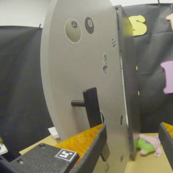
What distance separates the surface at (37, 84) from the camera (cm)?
136.1
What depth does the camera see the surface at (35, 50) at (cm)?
132.8
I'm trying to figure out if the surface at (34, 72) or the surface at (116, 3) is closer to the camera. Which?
surface at (116, 3)
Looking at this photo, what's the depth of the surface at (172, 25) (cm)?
68.9
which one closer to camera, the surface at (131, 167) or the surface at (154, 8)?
surface at (131, 167)
